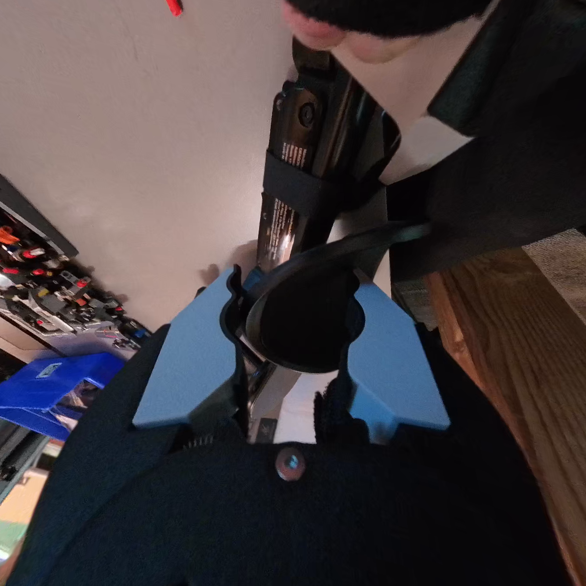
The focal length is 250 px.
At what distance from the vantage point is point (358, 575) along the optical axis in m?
0.037

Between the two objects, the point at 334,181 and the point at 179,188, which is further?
the point at 179,188

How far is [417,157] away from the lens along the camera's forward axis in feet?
0.275

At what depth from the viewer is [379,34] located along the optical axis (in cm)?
5.1

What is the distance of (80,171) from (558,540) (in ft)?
1.846

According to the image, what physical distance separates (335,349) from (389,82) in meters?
0.134

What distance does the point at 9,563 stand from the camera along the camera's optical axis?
10.094ft

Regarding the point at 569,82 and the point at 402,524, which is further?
the point at 569,82

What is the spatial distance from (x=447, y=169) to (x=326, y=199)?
194mm

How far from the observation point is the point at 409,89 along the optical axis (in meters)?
0.071

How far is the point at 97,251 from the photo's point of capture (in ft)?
0.832

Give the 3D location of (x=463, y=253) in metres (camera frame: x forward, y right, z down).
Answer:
(0.292, 0.202, -0.047)

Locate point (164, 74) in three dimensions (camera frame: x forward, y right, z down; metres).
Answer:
(0.141, -0.073, -0.125)

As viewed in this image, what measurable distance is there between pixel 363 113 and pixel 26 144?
0.249 metres

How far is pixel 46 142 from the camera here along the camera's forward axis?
182 mm

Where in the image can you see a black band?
[342,244]

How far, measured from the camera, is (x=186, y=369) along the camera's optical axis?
7.3 cm

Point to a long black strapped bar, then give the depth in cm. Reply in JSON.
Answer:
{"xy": [298, 164], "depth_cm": 11.7}

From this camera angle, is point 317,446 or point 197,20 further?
point 197,20

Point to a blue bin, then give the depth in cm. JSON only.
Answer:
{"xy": [47, 390], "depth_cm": 38.4}
